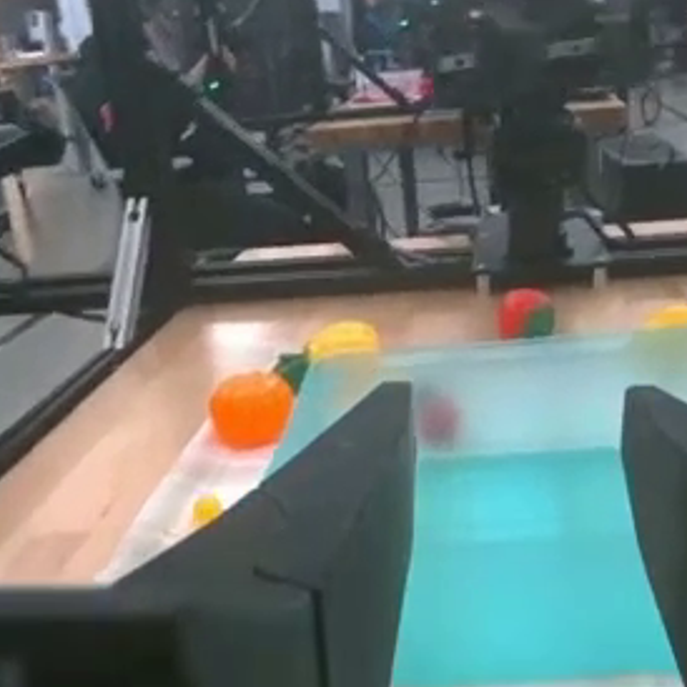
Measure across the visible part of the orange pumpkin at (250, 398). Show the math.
True size ≈ 4.6 cm
Endpoints: (250, 372), (250, 447)
Size in the image = 447 - 372 = 75 px
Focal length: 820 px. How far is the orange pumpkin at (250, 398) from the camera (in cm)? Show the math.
Depth = focal length × true size / size in the image = 820 × 4.6 / 75 = 50.3 cm
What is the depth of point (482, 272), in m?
0.747
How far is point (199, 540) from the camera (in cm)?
6.5
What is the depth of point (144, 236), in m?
0.754
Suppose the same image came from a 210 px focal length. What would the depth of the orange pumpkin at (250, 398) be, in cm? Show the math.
Depth = focal length × true size / size in the image = 210 × 4.6 / 75 = 12.9 cm
